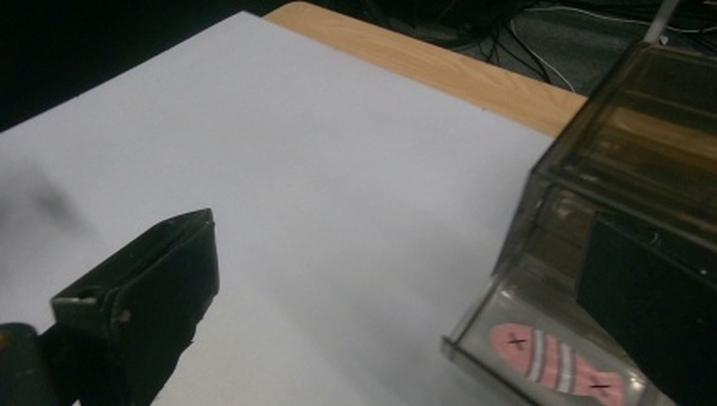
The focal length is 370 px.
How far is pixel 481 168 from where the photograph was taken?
30.3 cm

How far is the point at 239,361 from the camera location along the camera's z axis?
0.746 ft

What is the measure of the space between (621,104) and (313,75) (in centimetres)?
30.0

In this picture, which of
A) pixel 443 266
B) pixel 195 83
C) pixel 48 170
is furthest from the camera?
pixel 195 83

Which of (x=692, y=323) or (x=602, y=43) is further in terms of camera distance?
(x=602, y=43)

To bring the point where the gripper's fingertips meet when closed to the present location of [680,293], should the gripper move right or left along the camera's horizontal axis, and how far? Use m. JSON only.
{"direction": "right", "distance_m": 0.049}

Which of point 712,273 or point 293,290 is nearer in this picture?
point 712,273

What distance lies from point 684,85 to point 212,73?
0.439 metres

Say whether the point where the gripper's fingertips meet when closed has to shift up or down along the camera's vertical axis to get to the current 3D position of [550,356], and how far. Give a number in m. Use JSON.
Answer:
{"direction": "down", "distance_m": 0.067}

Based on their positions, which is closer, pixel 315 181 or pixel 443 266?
pixel 443 266

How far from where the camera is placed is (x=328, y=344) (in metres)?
0.228

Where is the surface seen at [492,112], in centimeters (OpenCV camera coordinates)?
(13.7, -9.1, 37.1)

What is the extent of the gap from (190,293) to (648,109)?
0.852 ft

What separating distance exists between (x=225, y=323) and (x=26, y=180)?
0.278 m

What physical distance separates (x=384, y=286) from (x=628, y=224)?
0.592 ft

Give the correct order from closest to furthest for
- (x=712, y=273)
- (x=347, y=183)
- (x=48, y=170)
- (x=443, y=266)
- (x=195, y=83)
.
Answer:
(x=712, y=273) < (x=443, y=266) < (x=347, y=183) < (x=48, y=170) < (x=195, y=83)

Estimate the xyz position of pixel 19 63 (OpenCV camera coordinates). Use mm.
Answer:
(-408, -168, 441)

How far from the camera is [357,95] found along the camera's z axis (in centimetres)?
38.3

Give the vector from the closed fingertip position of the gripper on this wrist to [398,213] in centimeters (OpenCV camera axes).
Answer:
(2.2, 0.2, 17.1)

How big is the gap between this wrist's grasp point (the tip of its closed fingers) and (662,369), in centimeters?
7.0

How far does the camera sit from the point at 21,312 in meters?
0.264

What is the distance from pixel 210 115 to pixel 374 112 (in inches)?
6.88

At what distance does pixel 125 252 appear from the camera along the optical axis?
6.7 cm

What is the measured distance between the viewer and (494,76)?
0.409 meters

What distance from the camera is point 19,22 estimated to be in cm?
43.2

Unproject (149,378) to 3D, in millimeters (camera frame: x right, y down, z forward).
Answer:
(-35, 30, 61)

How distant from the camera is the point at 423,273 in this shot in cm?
25.1
